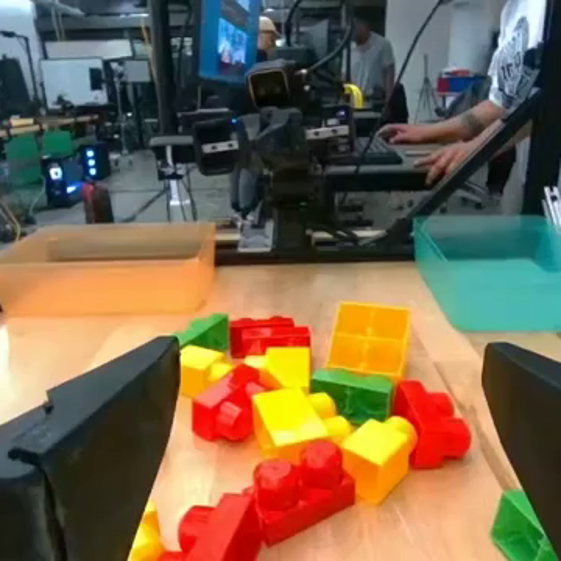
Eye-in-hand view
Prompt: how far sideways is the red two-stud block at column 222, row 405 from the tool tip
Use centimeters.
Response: Measured left/right from the fingertips, the red two-stud block at column 222, row 405 sits 5.8 cm left.

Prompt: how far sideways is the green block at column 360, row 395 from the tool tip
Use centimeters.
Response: Measured left/right from the fingertips, the green block at column 360, row 395 sits 4.5 cm right.

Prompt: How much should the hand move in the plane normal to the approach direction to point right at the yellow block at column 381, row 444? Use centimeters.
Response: The in-plane displacement from the gripper axis to the yellow block at column 381, row 444 amounts to 5.0 cm right and 15.0 cm down.

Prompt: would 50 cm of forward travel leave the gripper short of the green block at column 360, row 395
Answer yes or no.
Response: No.

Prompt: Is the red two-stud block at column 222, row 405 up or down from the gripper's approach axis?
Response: In the end effector's frame, pointing straight at the red two-stud block at column 222, row 405 requires the gripper to move down.

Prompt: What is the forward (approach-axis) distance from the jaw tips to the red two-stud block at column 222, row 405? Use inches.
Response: The remaining forward travel before the fingers are even with the red two-stud block at column 222, row 405 is 8.8 in.

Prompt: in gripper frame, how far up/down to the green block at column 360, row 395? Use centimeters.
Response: The up/down offset of the green block at column 360, row 395 from the tool axis, in gripper coordinates, is 15.4 cm down.

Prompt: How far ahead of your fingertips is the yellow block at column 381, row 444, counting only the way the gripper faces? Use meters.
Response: Projected onto the approach axis, the distance from the fingertips to the yellow block at column 381, row 444 comes to 0.172 m.

